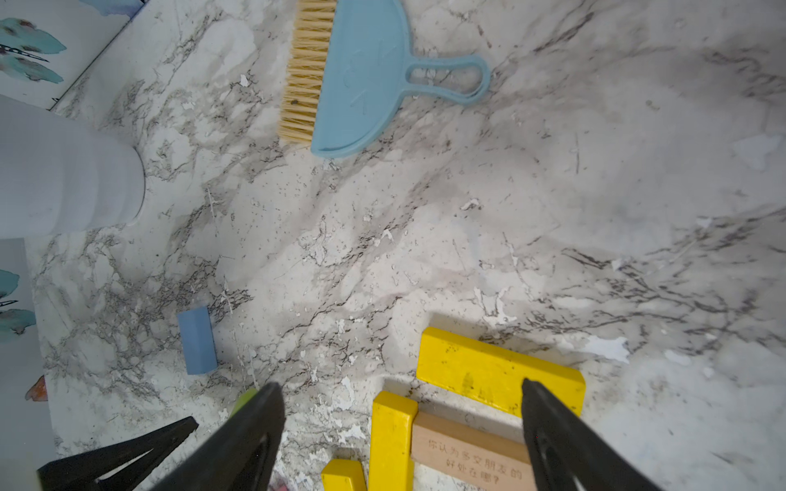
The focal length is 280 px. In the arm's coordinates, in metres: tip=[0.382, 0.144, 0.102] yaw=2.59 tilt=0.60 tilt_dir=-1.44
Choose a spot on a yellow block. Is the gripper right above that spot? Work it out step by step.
Yellow block: at (481, 369)
Going straight down, the gripper lands at: (454, 323)
Offset right in the picture: about 0.019 m
Offset up in the picture: about -0.019 m
Picture right, in the arm's axes = (cos(yaw), sin(yaw)) = (cos(2.59), sin(2.59)) = (-0.852, 0.524)
Picture up, in the arm's axes = (-sin(yaw), cos(yaw)) = (-0.524, -0.852)
Move = offset right * picture right + offset up * picture up = 0.019 * (-0.852, 0.524) + (-0.019) * (-0.524, -0.852) = (-0.006, 0.026) m
Target = tip + move = (0.382, 0.144) + (-0.006, 0.026) = (0.376, 0.170) m
Length of the move = sqrt((-0.006)^2 + 0.026^2) = 0.027 m
Lined up (within 0.02 m)? 0.027 >= 0.02, so no
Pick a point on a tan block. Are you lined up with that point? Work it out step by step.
Tan block: at (468, 456)
Going straight down, the gripper lands at: (454, 323)
Offset right in the picture: about 0.011 m
Offset up in the picture: about -0.072 m
Picture right, in the arm's axes = (cos(yaw), sin(yaw)) = (cos(2.59), sin(2.59)) = (-0.852, 0.524)
Picture up, in the arm's axes = (-sin(yaw), cos(yaw)) = (-0.524, -0.852)
Move = offset right * picture right + offset up * picture up = 0.011 * (-0.852, 0.524) + (-0.072) * (-0.524, -0.852) = (0.028, 0.067) m
Target = tip + move = (0.382, 0.144) + (0.028, 0.067) = (0.410, 0.211) m
Length of the move = sqrt(0.028^2 + 0.067^2) = 0.073 m
Lined up (within 0.02 m)? 0.073 >= 0.02, so no
